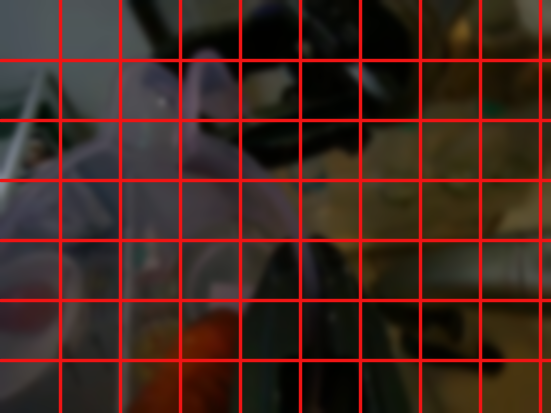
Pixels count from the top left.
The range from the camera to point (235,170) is 0.101 meters.
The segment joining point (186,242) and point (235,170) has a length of 0.069 meters.
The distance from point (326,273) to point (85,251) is 0.105 meters.
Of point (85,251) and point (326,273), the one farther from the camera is point (85,251).
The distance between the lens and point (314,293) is 0.081 meters.
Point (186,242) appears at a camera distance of 0.158 meters.
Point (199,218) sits 0.151 meters from the camera.
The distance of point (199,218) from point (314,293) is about 0.084 meters.
